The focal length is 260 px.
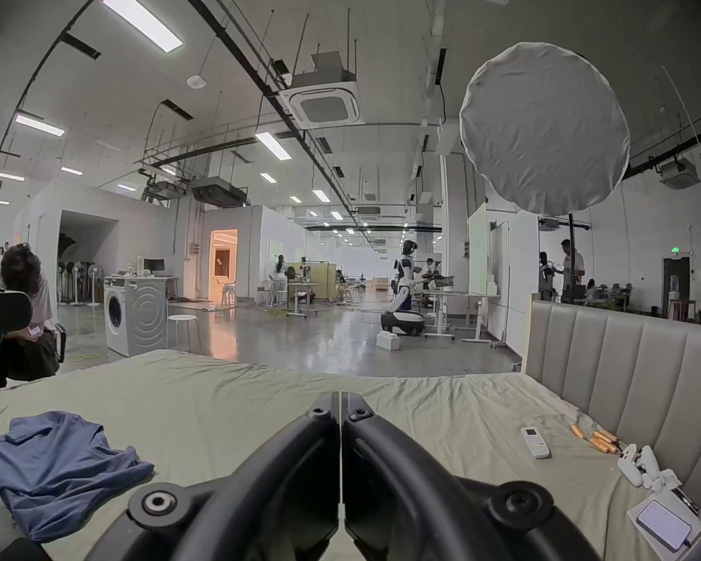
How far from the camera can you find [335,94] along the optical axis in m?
2.844

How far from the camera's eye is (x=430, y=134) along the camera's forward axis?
20.202 ft

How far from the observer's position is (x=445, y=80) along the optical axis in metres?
4.218

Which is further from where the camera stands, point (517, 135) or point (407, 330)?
point (407, 330)

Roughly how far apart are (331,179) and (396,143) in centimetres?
226.3

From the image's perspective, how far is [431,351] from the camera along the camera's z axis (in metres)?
3.231

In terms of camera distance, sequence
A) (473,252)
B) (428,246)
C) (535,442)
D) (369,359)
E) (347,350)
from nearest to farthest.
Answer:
(535,442) < (369,359) < (347,350) < (473,252) < (428,246)

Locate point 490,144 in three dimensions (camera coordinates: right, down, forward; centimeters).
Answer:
(68.3, -66.0, 104.9)

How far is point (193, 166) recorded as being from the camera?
652.7 centimetres

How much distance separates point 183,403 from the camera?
69.3 cm

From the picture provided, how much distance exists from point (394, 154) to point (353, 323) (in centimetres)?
549.9

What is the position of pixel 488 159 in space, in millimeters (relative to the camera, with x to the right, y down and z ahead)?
(694, -603, 1111)

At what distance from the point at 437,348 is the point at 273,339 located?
2403mm

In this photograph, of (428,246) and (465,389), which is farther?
(428,246)

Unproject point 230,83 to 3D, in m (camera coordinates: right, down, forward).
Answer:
(-2.601, -4.381, 4.320)

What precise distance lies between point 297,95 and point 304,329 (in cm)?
373.4

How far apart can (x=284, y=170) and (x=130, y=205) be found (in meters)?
4.809

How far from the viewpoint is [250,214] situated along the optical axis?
23.787ft

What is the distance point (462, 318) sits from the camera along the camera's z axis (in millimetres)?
5387

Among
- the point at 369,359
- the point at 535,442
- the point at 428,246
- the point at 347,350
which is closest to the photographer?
the point at 535,442

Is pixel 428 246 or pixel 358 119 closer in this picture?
pixel 358 119

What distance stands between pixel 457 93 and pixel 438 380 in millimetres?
6139

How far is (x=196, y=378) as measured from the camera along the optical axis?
36.08 inches
